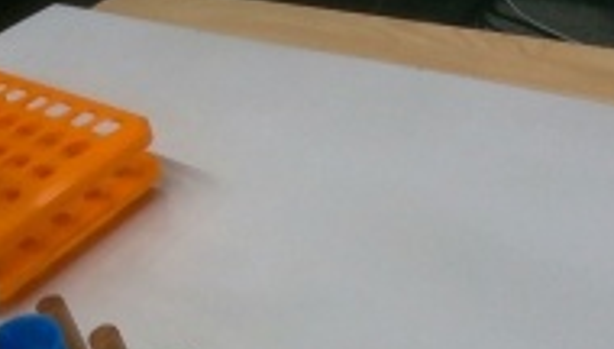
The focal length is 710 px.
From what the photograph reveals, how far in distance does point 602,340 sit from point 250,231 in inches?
6.64

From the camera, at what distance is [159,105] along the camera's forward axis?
0.478m

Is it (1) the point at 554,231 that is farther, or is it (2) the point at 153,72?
(2) the point at 153,72

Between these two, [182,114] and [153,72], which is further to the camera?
[153,72]

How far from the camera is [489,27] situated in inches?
73.75

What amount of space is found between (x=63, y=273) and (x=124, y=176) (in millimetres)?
60

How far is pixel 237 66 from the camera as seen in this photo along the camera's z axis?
506mm

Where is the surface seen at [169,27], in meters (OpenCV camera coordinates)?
(-0.114, -0.120, 0.584)

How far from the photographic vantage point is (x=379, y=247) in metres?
0.331

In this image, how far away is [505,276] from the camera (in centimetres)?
30.4

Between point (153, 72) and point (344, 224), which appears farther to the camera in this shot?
point (153, 72)

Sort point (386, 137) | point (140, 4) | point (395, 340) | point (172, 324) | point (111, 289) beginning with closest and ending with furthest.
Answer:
1. point (395, 340)
2. point (172, 324)
3. point (111, 289)
4. point (386, 137)
5. point (140, 4)

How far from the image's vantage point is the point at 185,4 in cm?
66.9

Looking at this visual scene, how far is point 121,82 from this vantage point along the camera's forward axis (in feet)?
1.697

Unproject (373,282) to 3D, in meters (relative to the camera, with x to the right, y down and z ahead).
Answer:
(0.029, 0.049, 0.312)

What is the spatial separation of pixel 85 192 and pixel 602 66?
13.11 inches

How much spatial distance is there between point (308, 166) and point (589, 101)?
0.521 ft

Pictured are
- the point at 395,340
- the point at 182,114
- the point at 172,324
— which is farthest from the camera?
the point at 182,114

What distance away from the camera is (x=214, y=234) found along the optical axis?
35.7 cm

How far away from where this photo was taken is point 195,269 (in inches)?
13.25

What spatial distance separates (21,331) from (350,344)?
16.7cm

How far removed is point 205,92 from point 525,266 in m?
0.260

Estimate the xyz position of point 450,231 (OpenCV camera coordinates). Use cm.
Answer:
(6.7, 2.7, 33.2)
